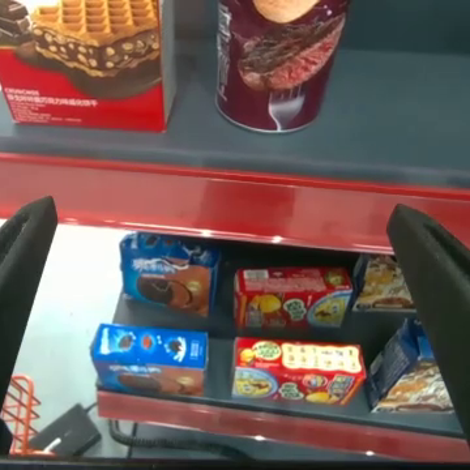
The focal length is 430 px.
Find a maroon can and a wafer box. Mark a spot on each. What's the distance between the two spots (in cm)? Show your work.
Maroon can: at (280, 34), depth ~ 20.5 cm
Wafer box: at (78, 51), depth ~ 21.5 cm
Difference across the image ~ 9.9 cm
Depth difference = 21.5 - 20.5 = 1.0 cm
Straight-line distance = sqrt(difference across the image**2 + depth difference**2) = sqrt(9.9**2 + 1.0**2) = 10.0 cm
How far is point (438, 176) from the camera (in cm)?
22.3
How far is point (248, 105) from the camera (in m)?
0.23
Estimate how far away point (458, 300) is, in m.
0.09
